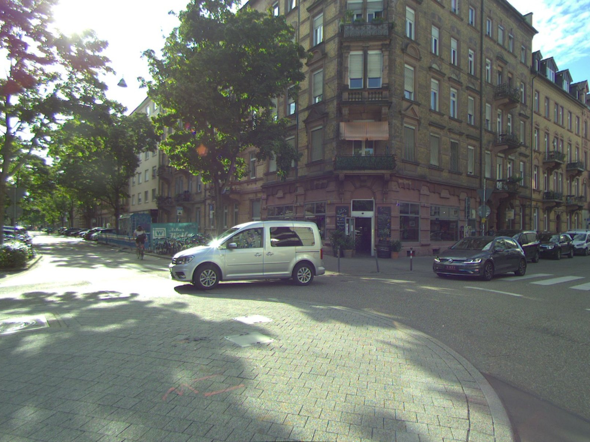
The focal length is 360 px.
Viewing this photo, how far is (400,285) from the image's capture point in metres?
9.69

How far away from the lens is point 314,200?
24.0 meters

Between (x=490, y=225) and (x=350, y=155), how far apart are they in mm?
14884

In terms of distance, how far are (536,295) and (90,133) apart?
1700cm

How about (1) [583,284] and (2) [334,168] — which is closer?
(1) [583,284]

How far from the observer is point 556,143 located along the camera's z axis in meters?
37.5

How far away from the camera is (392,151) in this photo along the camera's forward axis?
63.6ft

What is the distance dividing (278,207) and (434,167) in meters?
11.2

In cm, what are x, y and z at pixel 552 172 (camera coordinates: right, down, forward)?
(2620, -469, 3687)

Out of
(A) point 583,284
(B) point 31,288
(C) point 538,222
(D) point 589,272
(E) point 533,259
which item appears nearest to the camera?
(B) point 31,288

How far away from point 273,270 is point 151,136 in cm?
3526

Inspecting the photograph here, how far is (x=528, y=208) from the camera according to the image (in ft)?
107

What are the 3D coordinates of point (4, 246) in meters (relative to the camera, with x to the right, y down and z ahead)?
(-11.41, 0.97, 14.32)

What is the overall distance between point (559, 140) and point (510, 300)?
128ft

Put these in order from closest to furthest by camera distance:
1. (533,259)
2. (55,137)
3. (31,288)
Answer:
(31,288)
(55,137)
(533,259)

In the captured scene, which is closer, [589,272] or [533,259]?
[589,272]

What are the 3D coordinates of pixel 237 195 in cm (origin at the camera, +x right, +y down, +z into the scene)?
(-464, -195, 2937)

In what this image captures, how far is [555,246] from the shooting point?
22.7m

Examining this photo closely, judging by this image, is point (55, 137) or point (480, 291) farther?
point (55, 137)

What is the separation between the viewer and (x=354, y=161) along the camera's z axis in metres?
19.5

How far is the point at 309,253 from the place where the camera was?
10.3 metres

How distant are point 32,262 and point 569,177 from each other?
151 ft

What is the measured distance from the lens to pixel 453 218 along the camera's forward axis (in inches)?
981
